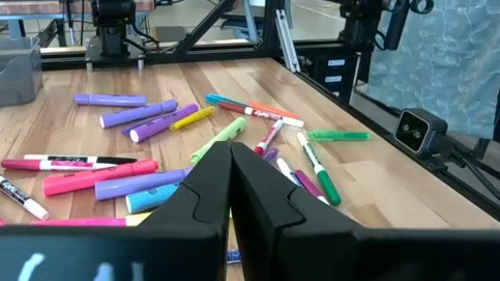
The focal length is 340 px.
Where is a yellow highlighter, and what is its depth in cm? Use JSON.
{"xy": [195, 117], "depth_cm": 49.9}
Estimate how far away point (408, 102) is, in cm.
247.9
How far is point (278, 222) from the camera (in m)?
0.061
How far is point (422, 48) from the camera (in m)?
2.305
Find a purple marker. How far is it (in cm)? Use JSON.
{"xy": [112, 119], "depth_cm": 47.9}
